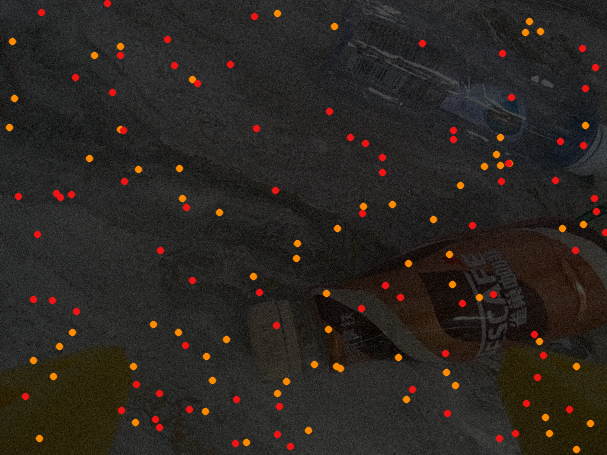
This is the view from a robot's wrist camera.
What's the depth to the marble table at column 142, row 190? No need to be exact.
~0.18 m.
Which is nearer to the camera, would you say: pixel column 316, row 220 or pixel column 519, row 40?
Pixel column 316, row 220.
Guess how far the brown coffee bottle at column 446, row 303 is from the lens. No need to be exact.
~0.15 m.
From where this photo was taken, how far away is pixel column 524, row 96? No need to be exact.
~0.21 m.
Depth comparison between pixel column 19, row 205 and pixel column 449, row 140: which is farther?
Pixel column 449, row 140.
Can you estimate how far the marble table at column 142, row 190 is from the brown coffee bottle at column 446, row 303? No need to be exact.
~0.15 m.
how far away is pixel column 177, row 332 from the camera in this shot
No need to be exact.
~0.17 m.
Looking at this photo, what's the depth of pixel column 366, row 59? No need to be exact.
~0.19 m.
